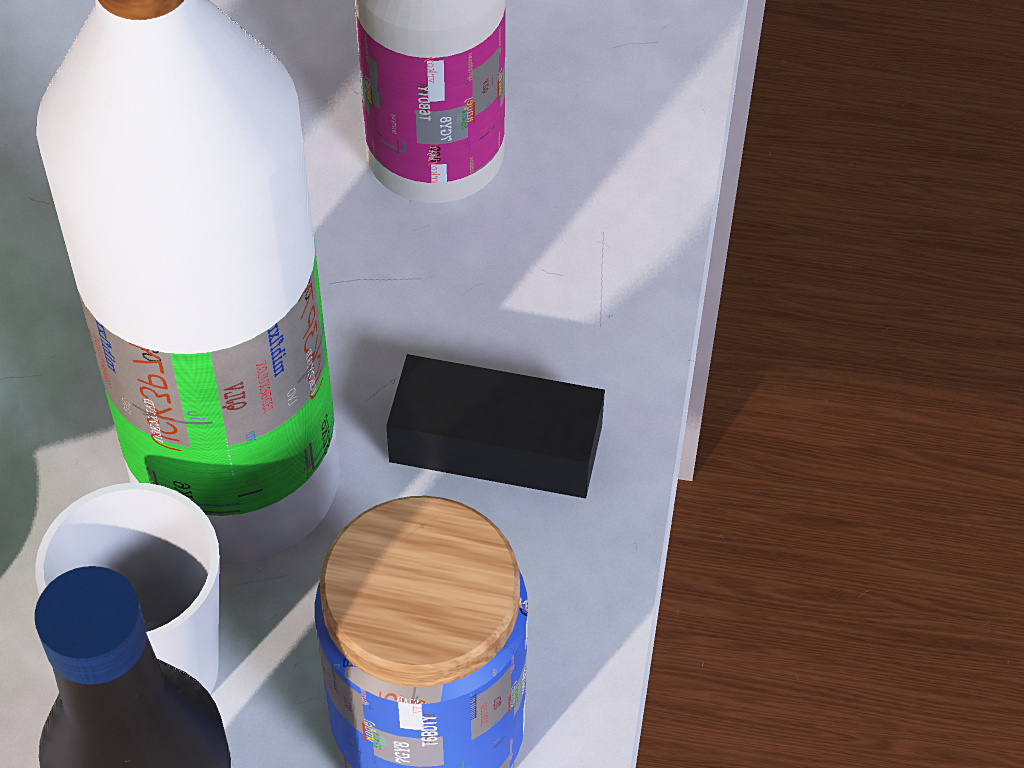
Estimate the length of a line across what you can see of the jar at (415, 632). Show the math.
Real size ≈ 7.4 cm
Edges: (317, 632), (526, 632)
Size in pixels = 526 - 317 = 209 px
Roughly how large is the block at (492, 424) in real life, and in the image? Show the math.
Real size ≈ 8.8 cm
Edges: (392, 406), (597, 444)
Size in pixels = √((597 - 392)² + (444 - 406)²) = 208 px
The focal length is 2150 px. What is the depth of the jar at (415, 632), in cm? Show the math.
Depth = focal length · real size / size in pixels = 2150 · 7.4 / 209 = 76.1 cm
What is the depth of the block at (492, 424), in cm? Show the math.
Depth = focal length · real size / size in pixels = 2150 · 8.8 / 208 = 91.0 cm
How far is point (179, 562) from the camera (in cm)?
83.6
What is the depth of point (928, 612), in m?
1.69
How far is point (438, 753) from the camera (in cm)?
78.1
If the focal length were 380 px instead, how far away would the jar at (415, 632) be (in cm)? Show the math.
Depth = focal length · real size / size in pixels = 380 · 7.4 / 209 = 13.5 cm
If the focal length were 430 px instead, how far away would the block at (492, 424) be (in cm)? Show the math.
Depth = focal length · real size / size in pixels = 430 · 8.8 / 208 = 18.2 cm
